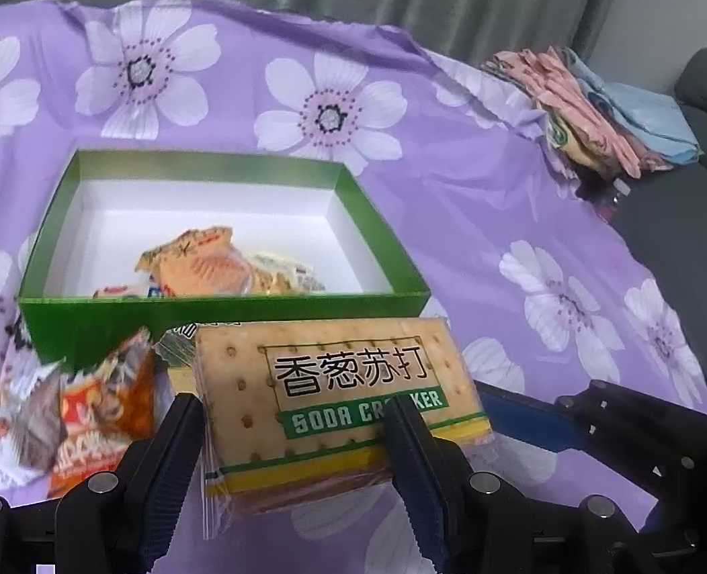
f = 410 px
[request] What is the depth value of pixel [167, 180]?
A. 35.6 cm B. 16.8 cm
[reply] A
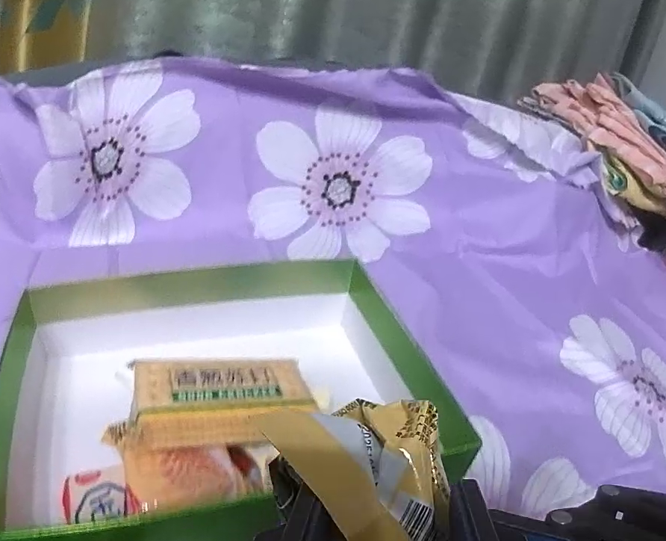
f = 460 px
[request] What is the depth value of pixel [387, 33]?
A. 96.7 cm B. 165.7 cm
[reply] A
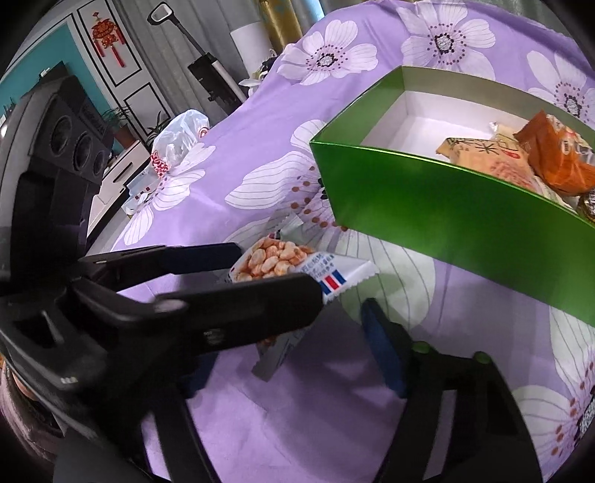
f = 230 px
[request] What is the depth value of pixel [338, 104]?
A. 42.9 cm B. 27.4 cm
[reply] B
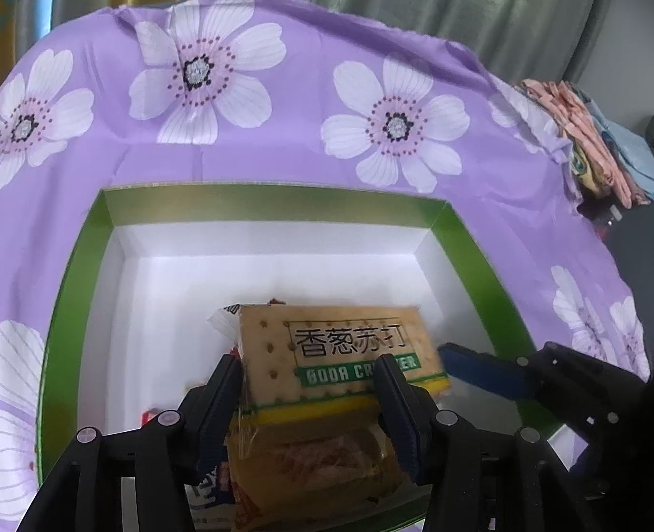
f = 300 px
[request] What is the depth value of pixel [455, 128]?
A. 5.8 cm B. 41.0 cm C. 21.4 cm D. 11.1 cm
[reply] B
